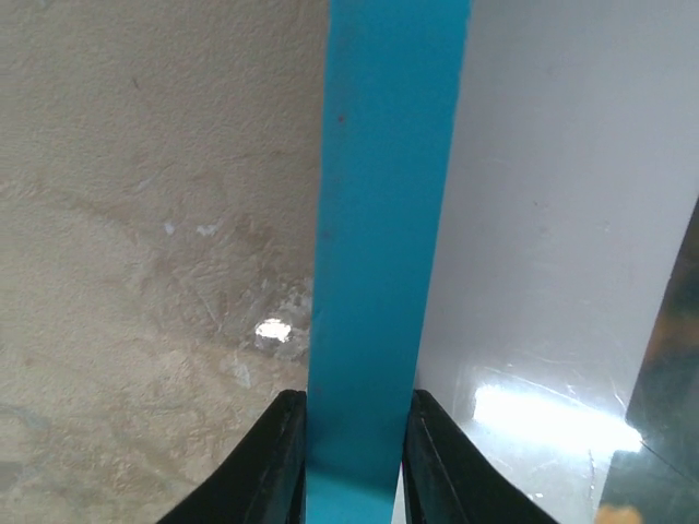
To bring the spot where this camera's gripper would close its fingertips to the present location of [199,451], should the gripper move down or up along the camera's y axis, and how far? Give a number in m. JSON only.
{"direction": "down", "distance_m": 0.021}

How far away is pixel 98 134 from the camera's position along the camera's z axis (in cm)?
9.8

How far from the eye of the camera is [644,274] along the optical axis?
0.094m

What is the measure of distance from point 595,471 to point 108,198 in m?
0.143

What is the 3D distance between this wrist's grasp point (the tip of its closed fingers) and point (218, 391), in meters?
0.043

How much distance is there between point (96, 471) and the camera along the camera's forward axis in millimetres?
131

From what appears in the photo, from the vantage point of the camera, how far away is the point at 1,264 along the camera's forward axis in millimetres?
112

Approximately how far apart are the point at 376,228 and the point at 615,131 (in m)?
0.055

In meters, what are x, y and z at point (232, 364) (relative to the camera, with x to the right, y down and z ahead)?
(-0.032, 0.027, 0.113)

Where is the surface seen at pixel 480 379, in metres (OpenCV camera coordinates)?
(0.032, 0.029, 0.106)

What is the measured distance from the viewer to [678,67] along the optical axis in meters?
0.081

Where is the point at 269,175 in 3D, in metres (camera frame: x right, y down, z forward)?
(-0.018, -0.020, 0.096)

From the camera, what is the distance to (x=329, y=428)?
84 millimetres

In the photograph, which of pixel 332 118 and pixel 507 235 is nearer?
pixel 332 118

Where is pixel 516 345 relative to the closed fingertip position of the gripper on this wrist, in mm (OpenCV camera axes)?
(39, -14, 7)

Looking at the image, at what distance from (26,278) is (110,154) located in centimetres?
4.4

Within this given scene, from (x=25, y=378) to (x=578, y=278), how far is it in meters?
0.152

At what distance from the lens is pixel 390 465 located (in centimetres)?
8.4

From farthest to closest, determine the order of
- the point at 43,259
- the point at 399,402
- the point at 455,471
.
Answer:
the point at 43,259 > the point at 399,402 > the point at 455,471

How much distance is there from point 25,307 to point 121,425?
0.140 feet

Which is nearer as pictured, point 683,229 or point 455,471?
point 455,471

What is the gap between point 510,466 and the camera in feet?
0.374

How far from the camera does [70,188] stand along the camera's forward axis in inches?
4.05

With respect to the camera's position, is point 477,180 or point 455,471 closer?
point 455,471

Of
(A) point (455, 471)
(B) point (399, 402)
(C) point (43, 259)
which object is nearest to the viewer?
(A) point (455, 471)

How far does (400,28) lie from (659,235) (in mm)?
71

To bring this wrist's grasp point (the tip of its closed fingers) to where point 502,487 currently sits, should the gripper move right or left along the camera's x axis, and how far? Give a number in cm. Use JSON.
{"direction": "right", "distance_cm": 1.9}
